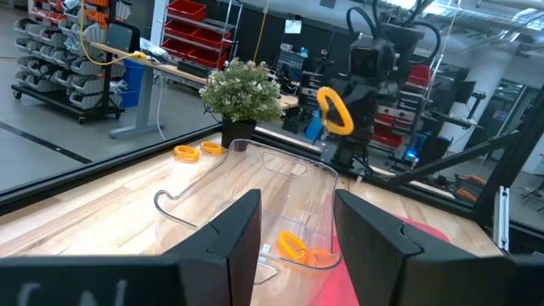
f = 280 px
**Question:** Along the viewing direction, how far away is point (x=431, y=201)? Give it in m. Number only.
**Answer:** 0.71

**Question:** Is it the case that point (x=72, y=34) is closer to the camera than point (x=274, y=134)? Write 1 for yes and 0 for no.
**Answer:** 0

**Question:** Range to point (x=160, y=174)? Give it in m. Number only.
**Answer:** 0.49

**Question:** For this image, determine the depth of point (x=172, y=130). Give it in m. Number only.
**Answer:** 2.85

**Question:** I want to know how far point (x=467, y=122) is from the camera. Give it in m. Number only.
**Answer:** 3.32

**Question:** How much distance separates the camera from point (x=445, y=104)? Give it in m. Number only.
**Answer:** 3.39

